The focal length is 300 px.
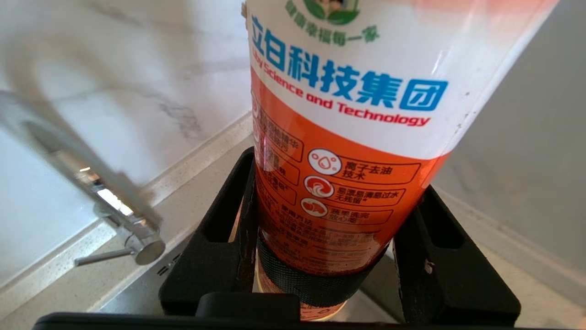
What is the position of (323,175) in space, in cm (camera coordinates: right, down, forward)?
(0.7, 0.1, 7.4)

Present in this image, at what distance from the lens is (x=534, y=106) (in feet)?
0.997

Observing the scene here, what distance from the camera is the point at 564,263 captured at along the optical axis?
0.376 meters

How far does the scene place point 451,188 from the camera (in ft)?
1.464

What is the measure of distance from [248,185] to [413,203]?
0.057 meters

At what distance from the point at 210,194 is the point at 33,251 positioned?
0.268m

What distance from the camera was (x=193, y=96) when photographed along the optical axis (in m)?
0.503

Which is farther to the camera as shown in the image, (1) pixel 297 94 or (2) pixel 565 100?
(2) pixel 565 100

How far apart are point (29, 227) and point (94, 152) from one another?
133 mm

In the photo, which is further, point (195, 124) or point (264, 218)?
point (195, 124)

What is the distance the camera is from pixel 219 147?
1.967 ft

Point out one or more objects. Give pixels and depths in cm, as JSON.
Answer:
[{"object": "chrome tap", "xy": [98, 183], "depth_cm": 39.8}]

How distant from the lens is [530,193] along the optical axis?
1.174 feet

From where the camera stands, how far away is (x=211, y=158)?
0.596m

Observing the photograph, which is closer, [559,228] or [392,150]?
[392,150]

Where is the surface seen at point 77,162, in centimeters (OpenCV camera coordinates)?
(-27.4, -0.9, 37.2)

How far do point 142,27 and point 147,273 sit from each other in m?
0.373

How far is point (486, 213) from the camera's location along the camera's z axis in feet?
1.381
